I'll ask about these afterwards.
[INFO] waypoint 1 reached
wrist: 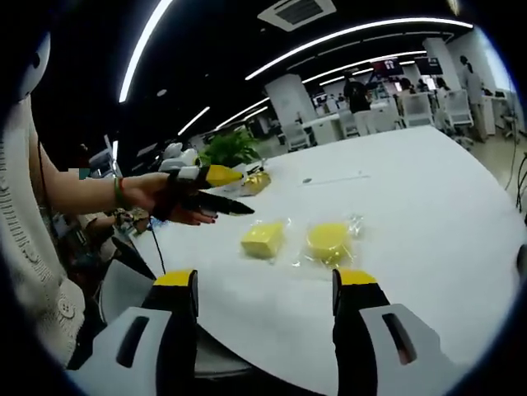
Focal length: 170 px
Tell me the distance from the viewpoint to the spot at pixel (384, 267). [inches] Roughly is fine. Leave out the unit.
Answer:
9
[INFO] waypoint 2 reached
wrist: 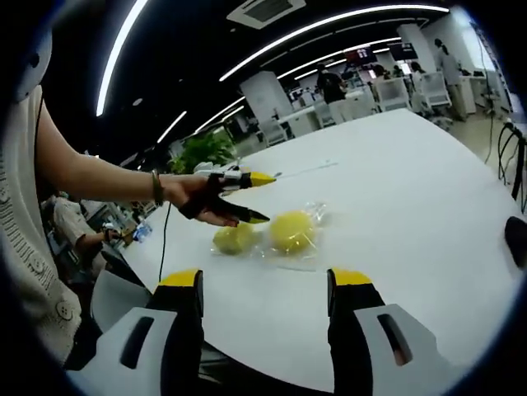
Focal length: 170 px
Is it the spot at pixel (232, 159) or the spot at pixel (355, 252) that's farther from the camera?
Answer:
spot at pixel (232, 159)
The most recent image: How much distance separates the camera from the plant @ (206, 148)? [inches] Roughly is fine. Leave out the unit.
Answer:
35
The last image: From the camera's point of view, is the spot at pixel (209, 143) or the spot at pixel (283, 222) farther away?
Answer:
spot at pixel (209, 143)
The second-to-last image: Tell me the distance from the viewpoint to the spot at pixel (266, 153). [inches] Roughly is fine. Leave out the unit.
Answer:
195
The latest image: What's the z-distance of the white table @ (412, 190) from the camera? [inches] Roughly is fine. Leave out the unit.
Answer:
10
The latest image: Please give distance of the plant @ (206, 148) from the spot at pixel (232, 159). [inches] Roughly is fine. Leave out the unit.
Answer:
7
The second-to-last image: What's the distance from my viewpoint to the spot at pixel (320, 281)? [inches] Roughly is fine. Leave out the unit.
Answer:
10
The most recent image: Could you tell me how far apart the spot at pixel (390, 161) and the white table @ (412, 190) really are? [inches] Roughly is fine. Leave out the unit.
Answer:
6
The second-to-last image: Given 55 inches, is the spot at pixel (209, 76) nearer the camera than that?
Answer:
no
